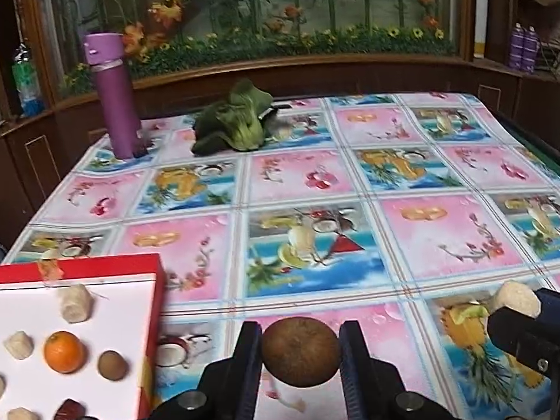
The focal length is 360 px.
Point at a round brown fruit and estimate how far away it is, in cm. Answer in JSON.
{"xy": [300, 347], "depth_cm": 10.1}
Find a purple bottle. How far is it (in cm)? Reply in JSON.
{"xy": [103, 47], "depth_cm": 42.7}
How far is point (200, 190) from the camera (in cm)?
43.2
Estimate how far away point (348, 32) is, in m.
1.250
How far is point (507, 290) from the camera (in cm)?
13.9
